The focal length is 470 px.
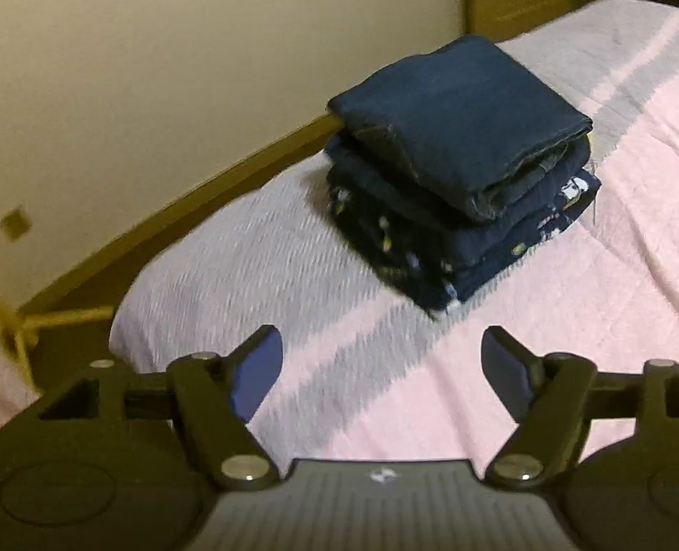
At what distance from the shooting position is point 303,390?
456mm

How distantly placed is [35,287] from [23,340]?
230 millimetres

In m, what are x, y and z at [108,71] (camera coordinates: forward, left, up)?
(1.081, 0.637, 0.532)

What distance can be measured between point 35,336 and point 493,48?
1429 millimetres

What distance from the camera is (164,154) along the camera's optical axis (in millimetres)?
1377

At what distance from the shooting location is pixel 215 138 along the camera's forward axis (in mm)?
1453

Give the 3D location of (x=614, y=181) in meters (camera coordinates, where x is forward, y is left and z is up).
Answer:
(0.598, -0.399, 0.135)

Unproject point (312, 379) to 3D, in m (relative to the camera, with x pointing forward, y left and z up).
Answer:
(0.462, 0.027, -0.103)

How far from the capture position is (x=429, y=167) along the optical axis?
17.19 inches

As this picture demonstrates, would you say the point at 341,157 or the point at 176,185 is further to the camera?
the point at 176,185

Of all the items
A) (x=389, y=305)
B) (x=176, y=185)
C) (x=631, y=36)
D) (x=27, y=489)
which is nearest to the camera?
(x=27, y=489)

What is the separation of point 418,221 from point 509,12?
1.741 meters

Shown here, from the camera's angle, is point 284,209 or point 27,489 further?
point 284,209

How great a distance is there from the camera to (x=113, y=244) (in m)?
1.470

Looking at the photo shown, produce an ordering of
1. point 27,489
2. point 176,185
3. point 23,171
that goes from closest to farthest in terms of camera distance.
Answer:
point 27,489
point 23,171
point 176,185

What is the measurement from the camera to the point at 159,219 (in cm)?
153.4

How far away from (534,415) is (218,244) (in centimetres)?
54.8

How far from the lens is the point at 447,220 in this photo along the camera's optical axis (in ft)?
1.490

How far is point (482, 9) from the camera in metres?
1.625

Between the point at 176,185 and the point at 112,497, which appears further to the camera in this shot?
the point at 176,185

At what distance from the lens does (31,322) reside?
1214 mm

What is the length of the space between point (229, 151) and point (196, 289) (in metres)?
1.088

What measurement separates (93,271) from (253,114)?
2.514 feet
